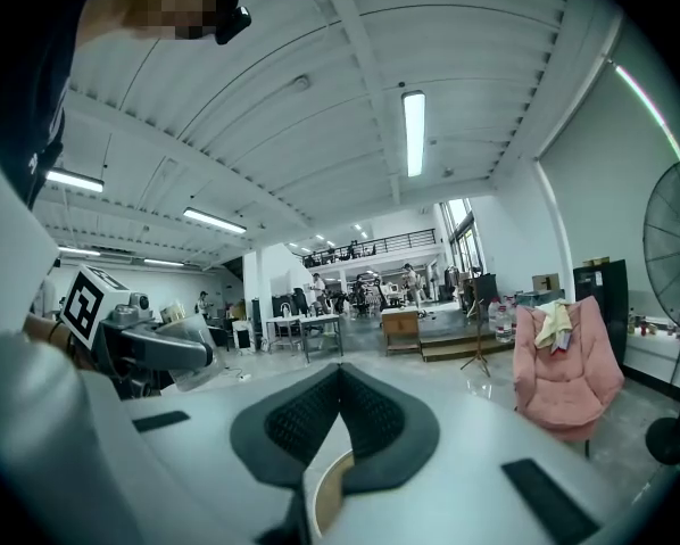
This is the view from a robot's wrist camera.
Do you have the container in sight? yes
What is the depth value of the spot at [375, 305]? The spot at [375, 305] sits 456 cm from the camera.
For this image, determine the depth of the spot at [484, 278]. The camera sees the spot at [484, 278] at a depth of 274 cm.
